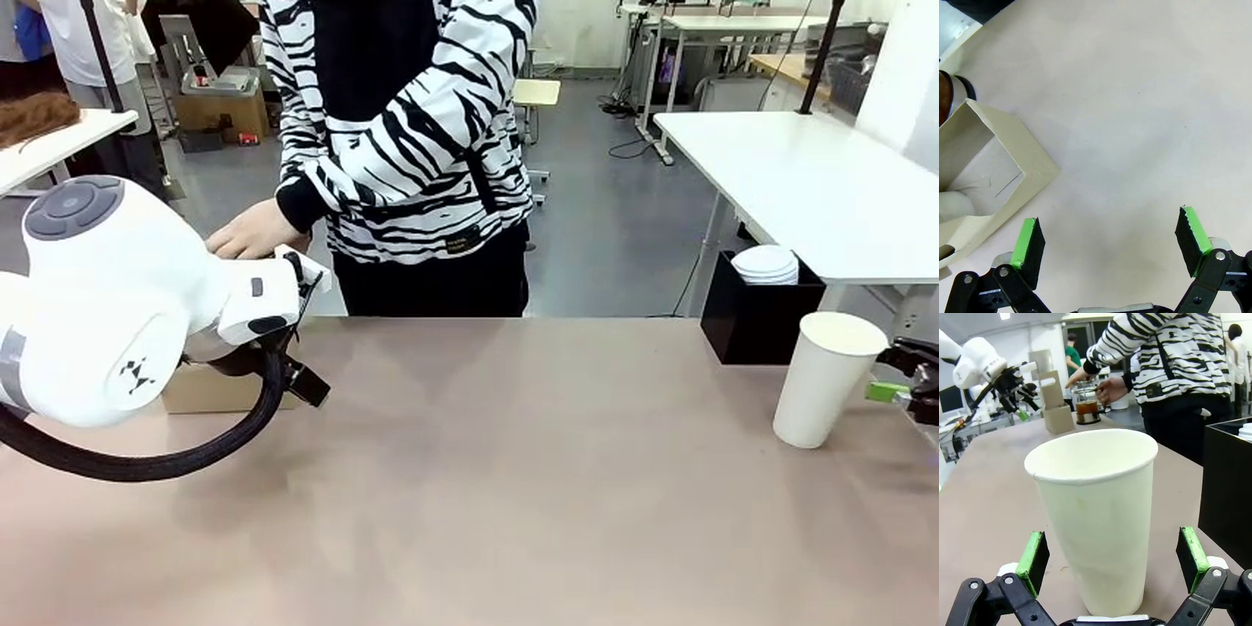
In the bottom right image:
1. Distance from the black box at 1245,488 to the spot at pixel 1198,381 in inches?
~17.8 inches
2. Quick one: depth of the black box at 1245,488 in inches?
~7.8 inches
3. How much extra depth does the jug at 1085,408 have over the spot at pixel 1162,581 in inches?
~26.0 inches
